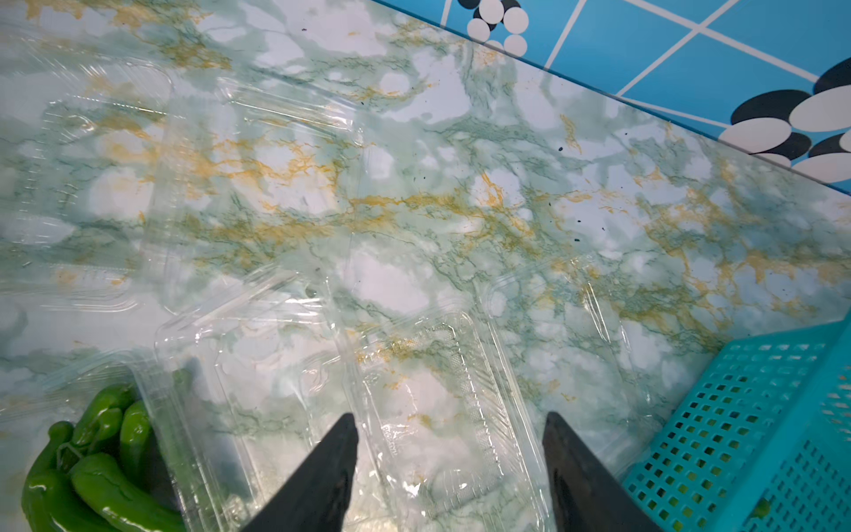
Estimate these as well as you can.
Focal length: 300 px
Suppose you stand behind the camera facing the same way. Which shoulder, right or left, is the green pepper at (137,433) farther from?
right
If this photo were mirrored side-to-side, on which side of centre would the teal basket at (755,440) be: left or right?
left
